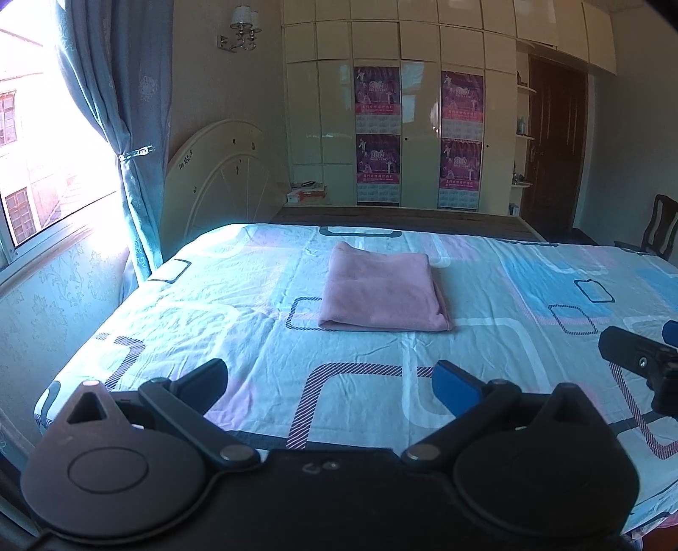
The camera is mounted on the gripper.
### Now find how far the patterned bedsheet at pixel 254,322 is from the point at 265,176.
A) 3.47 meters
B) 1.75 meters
B

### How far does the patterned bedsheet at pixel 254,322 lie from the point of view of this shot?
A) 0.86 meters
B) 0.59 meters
B

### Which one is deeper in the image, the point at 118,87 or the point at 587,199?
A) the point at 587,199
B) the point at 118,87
A

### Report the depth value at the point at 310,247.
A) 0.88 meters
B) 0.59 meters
A

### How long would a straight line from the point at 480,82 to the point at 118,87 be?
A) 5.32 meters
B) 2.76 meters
B

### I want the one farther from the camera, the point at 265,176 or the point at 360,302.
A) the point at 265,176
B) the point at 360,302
A

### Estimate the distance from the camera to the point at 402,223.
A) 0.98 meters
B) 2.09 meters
B

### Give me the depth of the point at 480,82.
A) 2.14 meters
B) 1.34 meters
A

